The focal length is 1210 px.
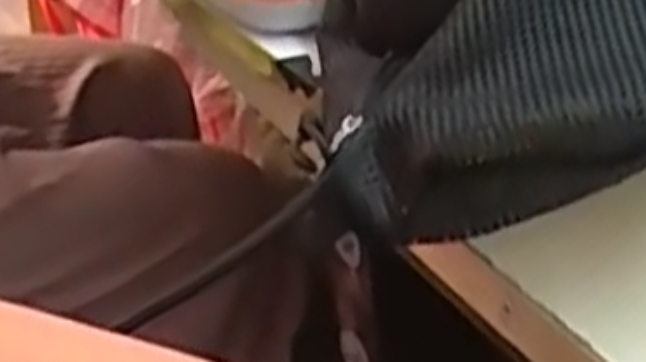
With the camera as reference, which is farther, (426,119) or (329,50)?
(329,50)

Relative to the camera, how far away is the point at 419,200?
1.296ft

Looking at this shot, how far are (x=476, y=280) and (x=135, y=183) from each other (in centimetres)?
53.5

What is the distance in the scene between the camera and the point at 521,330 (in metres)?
0.41

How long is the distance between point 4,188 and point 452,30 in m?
0.52

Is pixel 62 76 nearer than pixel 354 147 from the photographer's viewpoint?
No

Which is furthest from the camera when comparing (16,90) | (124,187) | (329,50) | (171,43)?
(171,43)

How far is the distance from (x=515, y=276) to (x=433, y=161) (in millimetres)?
62

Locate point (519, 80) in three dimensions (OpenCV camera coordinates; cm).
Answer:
(6.4, -3.3, 39.7)

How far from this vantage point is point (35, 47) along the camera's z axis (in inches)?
40.84

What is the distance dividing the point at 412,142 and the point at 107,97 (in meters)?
0.73

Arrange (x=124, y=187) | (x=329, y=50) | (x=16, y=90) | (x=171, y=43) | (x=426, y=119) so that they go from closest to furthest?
(x=426, y=119) < (x=329, y=50) < (x=124, y=187) < (x=16, y=90) < (x=171, y=43)

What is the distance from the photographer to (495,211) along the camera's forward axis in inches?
15.80

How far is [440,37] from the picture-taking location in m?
0.41

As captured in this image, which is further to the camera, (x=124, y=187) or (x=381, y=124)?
(x=124, y=187)

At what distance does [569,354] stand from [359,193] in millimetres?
86

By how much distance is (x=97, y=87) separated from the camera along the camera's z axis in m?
1.07

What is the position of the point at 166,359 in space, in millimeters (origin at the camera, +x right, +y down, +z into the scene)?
(-28, 32, 221)

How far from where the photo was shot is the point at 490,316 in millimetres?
415

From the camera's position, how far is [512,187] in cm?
39.4

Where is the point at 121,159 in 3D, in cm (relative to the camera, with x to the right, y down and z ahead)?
(-15.2, -1.6, 91.7)

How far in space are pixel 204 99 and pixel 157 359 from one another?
0.93m

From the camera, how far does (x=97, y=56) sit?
3.449 feet
